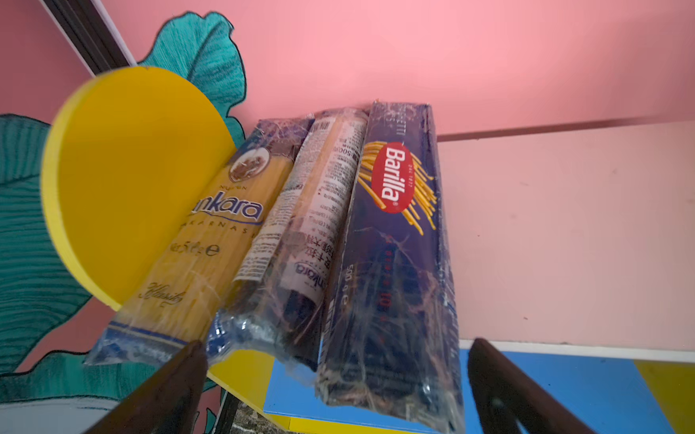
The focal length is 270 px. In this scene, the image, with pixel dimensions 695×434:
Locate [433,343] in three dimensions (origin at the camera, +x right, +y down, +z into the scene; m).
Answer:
(0.040, 0.055, 0.131)

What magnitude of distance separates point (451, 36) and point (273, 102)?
0.744 ft

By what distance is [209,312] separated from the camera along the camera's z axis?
169 millimetres

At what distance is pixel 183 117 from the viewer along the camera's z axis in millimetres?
232

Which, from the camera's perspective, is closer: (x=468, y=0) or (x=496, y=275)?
(x=496, y=275)

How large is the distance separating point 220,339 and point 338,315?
0.237 feet

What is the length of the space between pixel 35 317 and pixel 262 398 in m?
0.270

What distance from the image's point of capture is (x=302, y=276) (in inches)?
6.63

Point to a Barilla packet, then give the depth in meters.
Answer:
(394,259), 0.156 meters

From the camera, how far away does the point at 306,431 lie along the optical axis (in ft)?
1.575

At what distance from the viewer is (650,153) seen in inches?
9.34

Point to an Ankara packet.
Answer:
(208, 235)

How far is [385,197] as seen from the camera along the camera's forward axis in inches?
7.37

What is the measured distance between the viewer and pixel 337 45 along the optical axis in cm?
29.9

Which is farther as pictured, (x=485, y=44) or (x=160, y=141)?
(x=485, y=44)

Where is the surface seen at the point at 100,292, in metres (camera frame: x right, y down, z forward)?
(-0.160, 0.045, 0.167)

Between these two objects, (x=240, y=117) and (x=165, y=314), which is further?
(x=240, y=117)

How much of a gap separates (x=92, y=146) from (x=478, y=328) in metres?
0.258

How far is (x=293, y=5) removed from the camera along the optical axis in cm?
27.5
